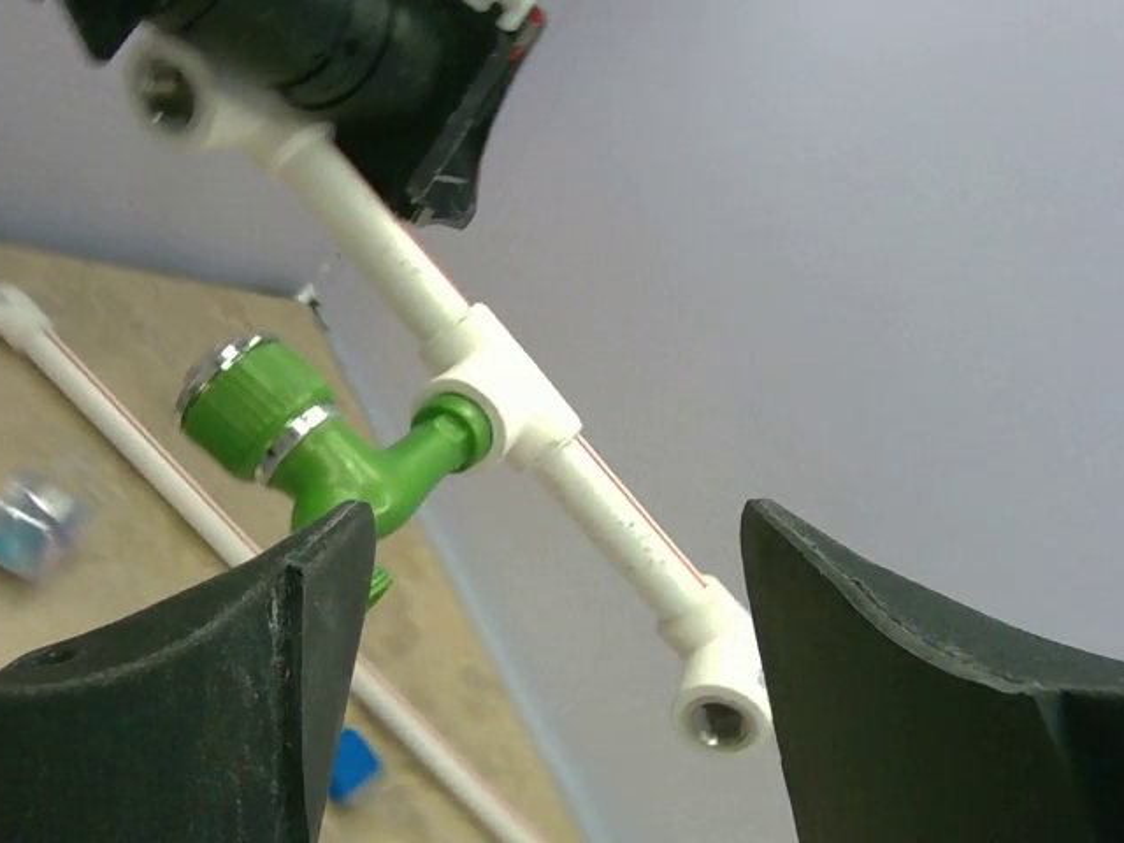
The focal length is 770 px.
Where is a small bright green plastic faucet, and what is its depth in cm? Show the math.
Position in the image: (259, 413)
Endpoints: (180, 401), (440, 482)
Size in pixels = sqrt((440 - 180)^2 + (482 - 401)^2) = 272 px
True size: about 7.8 cm
Depth = focal length * true size / size in pixels = 770 * 7.8 / 272 = 22.1 cm
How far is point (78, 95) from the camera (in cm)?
59.1
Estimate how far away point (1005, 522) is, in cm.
58.2
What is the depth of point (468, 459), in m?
0.26
